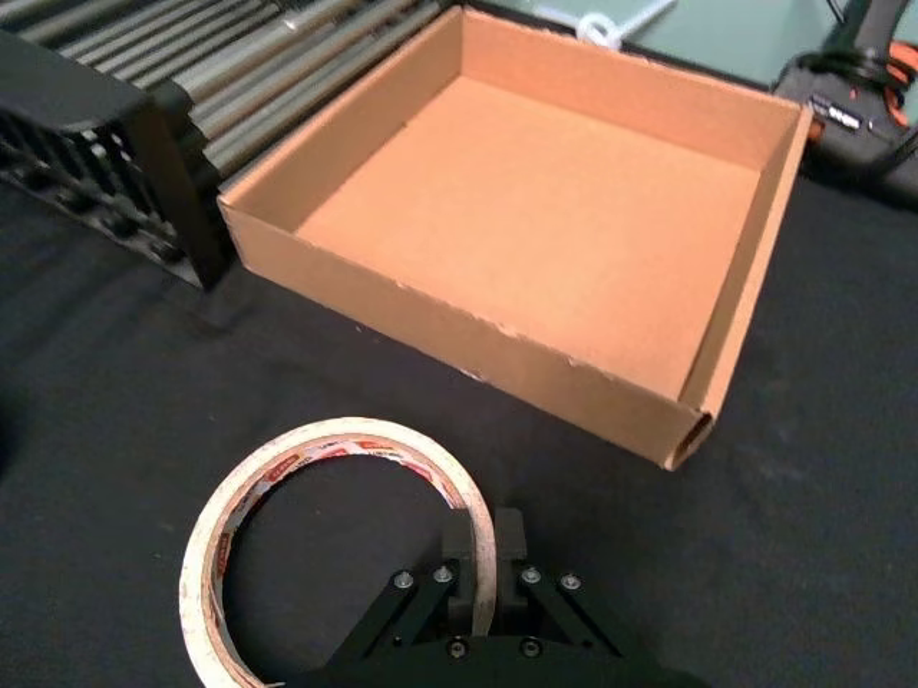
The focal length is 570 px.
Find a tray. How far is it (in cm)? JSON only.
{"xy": [547, 215], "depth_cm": 27.7}
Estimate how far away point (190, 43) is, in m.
0.352
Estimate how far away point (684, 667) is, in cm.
16.4
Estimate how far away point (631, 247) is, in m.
0.266
